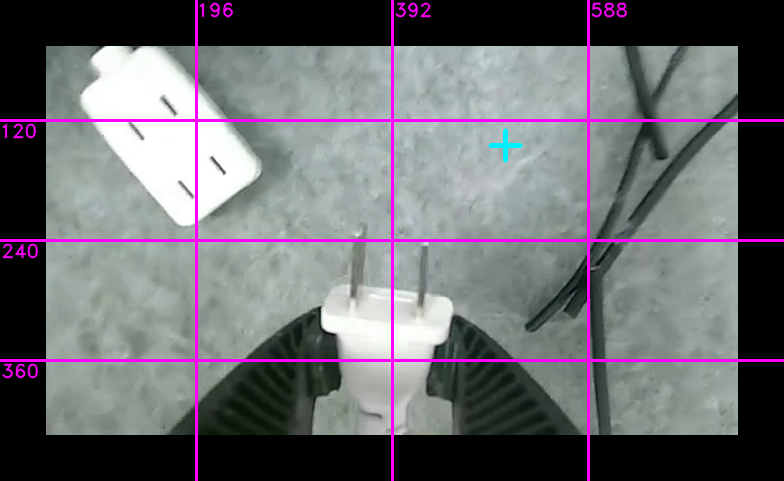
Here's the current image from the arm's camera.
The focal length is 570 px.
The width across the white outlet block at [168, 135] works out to 3.2 cm.
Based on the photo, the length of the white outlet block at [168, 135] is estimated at 5.7 cm.
